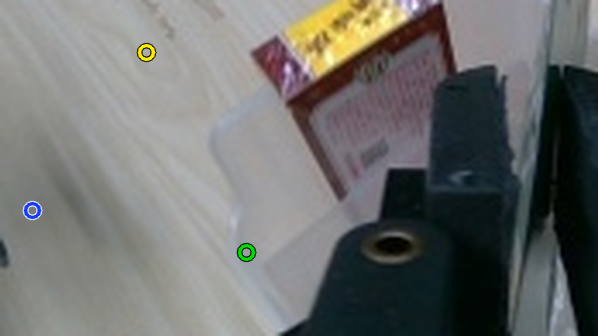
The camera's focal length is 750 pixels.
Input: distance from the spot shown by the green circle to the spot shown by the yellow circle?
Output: 16.9cm
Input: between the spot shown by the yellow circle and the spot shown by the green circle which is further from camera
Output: the spot shown by the yellow circle
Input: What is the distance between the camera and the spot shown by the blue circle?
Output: 39.1cm
